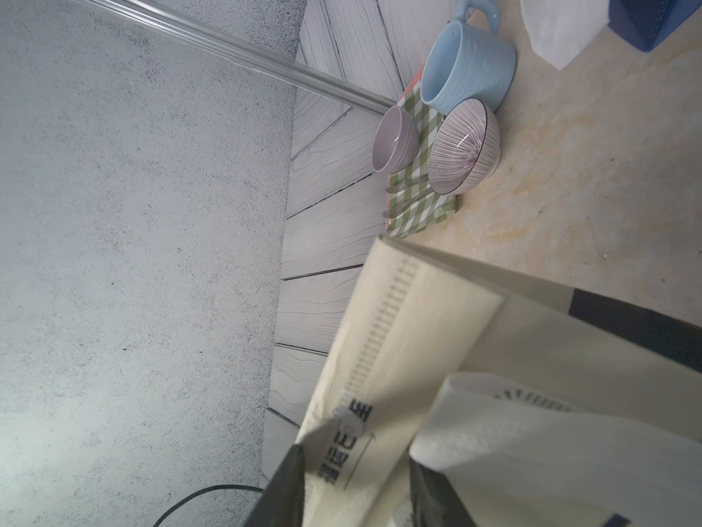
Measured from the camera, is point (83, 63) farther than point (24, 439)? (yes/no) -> Yes.
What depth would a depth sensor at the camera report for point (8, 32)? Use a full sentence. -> The distance from the camera to point (8, 32) is 511 mm.
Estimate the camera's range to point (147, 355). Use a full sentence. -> The distance from the camera to point (147, 355) is 530 mm.
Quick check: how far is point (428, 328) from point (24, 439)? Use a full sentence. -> A string stretched from point (428, 328) to point (24, 439) would measure 702 mm.
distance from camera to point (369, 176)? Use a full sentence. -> Point (369, 176) is at a depth of 699 mm.
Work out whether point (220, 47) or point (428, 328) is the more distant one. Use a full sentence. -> Of the two, point (220, 47) and point (428, 328), the farther is point (220, 47).
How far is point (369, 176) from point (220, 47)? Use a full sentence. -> The distance of point (369, 176) from point (220, 47) is about 371 mm.
